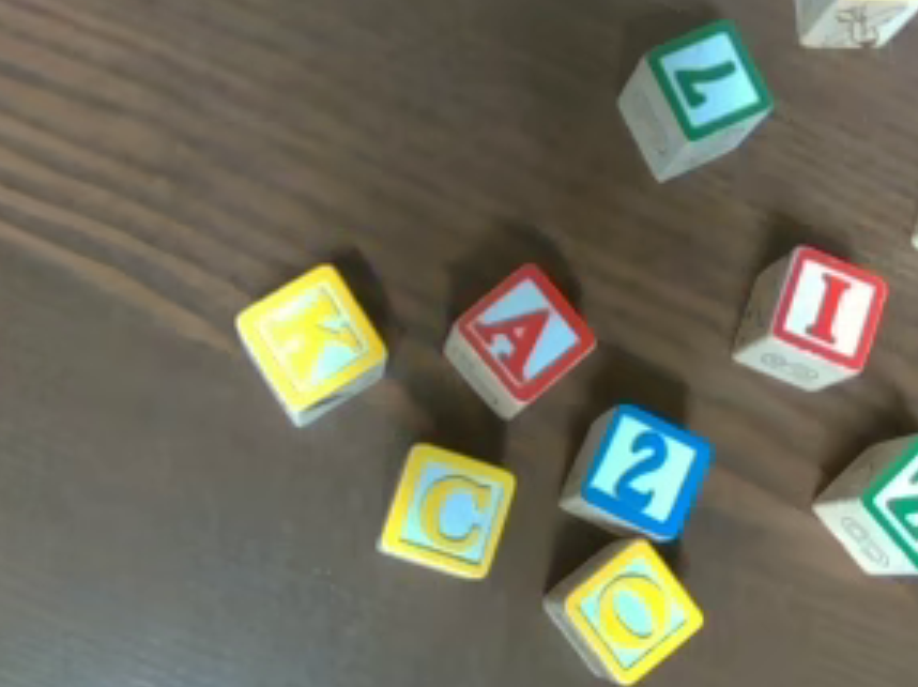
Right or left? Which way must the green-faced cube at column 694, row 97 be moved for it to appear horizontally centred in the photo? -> left
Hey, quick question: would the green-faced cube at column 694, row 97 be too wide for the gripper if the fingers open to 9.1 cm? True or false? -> false
